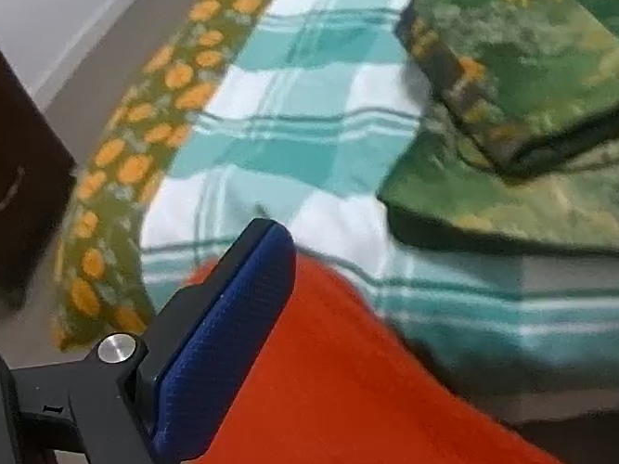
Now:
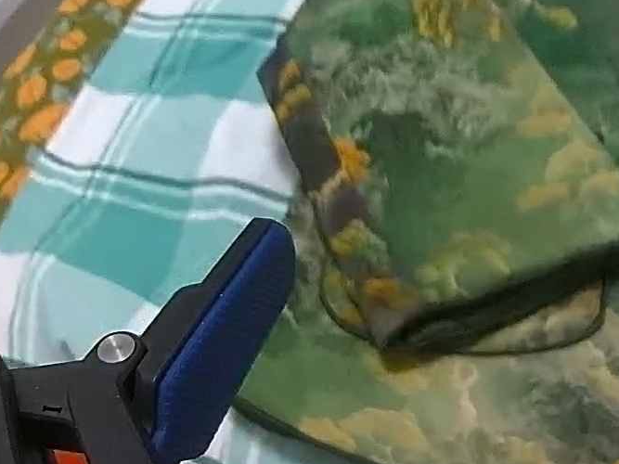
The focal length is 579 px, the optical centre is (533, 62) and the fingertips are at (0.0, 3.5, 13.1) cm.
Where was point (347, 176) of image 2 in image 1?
[470, 78]
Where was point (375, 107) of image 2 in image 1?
[483, 40]
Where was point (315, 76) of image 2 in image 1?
[439, 25]
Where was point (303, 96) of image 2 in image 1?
[433, 37]
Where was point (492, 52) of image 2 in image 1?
[555, 7]
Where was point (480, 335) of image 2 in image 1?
[567, 158]
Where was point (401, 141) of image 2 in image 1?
[503, 57]
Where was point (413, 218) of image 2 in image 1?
[517, 95]
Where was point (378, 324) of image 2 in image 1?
[502, 153]
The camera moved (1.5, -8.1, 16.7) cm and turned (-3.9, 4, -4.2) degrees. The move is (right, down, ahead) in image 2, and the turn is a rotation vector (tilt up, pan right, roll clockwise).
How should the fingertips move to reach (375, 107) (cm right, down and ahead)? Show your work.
In image 1: (483, 40)
Lens distortion: small
With the camera's turn undone = (483, 40) rotated by (3.9, -4, 4.2) degrees = (445, -5)
Disparity in y = -5 - 107 = -112 px
Pixels from centre = -5 - 62 = -67 px
Depth = (focal length · move down - pixels from centre · move ahead) / disparity = (579 · (-8.1) - (-67) · 16.7) / (-112) = (-4689.9 - (-1118.9)) / (-112) = -3571 / (-112) = 31.9 cm
Right of the camera ≈ -9.0 cm
Down from the camera ≈ 2.5 cm
Offset = (right, down, depth) - fingertips = (-9.0, 2.5, 31.9) - (0.0, 3.5, 13.1) = (-9.0, -1.0, 18.8) cm
Would the fingertips close on that exact spot? no
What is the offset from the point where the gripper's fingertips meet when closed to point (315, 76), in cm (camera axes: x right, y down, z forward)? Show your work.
In image 1: (439, 25)
Lens distortion: small
With the camera's turn undone = (439, 25) rotated by (3.9, -4, 4.2) degrees = (401, -24)
Disparity in y = -24 - 76 = -100 px
Pixels from centre = -24 - 62 = -86 px
Depth = (focal length · move down - pixels from centre · move ahead) / disparity = (579 · (-8.1) - (-86) · 16.7) / (-100) = (-4689.9 - (-1436.2)) / (-100) = -3253.7 / (-100) = 32.5 cm
Right of the camera ≈ -12.9 cm
Down from the camera ≈ 0.8 cm
Offset = (right, down, depth) - fingertips = (-12.9, 0.8, 32.5) - (0.0, 3.5, 13.1) = (-12.9, -2.7, 19.4) cm
Would the fingertips close on that exact spot? no
